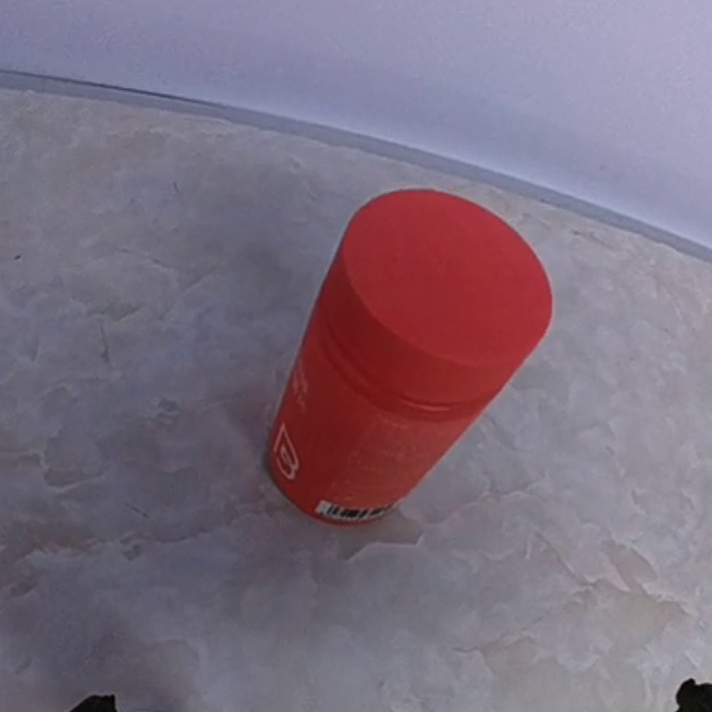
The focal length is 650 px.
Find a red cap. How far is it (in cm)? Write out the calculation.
Position in the image: (436, 300)
Edges: (337, 250), (532, 348)
Apparent size = √((532 − 337)² + (348 − 250)²) = 218 px
Actual size ≈ 4.8 cm
Distance from the camera = focal length × actual size / apparent size = 650 × 4.8 / 218 = 14.3 cm
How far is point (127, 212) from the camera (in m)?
0.254
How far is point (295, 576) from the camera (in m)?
0.208
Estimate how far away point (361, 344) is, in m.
0.139
